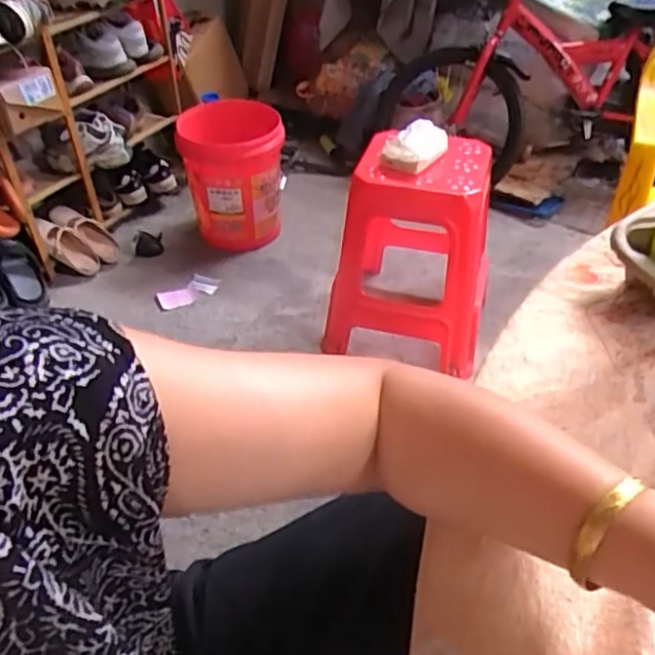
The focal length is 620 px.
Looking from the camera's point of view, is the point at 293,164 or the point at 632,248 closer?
the point at 632,248

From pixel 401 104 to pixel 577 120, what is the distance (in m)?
0.561

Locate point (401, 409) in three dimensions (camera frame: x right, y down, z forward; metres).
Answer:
(0.039, 0.044, 0.331)

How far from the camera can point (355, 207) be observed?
132.5cm

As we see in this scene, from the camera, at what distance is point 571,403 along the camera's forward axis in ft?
1.337

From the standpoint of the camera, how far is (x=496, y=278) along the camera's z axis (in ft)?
6.242

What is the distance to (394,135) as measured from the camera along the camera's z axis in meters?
1.280

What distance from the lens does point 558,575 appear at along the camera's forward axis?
0.326 meters

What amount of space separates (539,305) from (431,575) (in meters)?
0.243

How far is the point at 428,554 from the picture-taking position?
0.338 m

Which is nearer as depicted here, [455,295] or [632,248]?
[632,248]

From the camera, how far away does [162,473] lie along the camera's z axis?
0.267 metres

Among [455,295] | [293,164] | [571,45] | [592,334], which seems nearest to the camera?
[592,334]

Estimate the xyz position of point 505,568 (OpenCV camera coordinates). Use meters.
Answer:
(0.094, 0.128, 0.328)

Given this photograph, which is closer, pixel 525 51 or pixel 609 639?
pixel 609 639

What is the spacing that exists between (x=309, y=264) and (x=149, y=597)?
1.556m

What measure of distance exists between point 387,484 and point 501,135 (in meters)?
1.913

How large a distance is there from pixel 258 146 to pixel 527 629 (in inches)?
55.41

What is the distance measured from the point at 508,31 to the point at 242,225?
96.4cm

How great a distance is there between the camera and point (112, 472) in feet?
0.827

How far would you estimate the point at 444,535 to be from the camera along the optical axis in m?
0.339

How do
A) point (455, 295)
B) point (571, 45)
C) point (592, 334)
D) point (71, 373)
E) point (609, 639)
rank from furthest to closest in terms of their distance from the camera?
point (571, 45)
point (455, 295)
point (592, 334)
point (609, 639)
point (71, 373)

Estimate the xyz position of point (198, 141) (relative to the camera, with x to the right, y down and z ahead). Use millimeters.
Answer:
(-320, -460, 1545)
